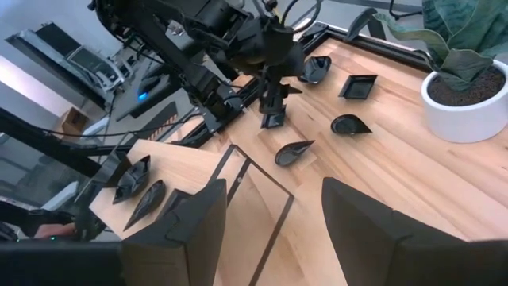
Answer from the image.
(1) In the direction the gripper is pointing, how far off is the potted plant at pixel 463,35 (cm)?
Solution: Approximately 20.4 cm
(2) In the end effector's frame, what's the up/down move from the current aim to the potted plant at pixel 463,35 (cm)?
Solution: Up by 7.0 cm
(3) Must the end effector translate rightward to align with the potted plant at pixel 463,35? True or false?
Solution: True
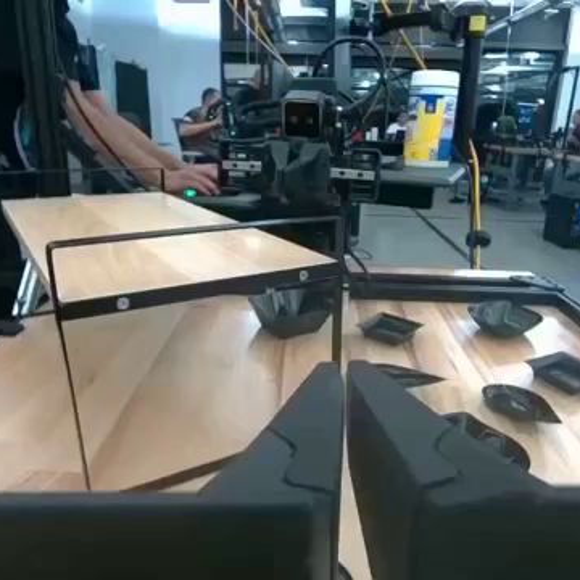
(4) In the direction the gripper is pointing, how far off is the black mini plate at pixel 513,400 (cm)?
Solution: Approximately 31.1 cm
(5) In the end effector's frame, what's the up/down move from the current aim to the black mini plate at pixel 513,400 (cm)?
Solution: Down by 19.9 cm
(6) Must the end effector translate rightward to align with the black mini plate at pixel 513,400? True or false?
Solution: True
